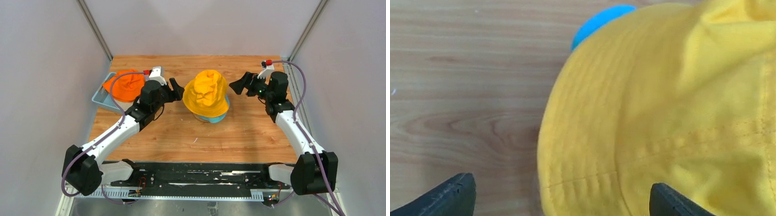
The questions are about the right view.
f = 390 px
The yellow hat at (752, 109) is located 3 in from the end effector's fingertips.
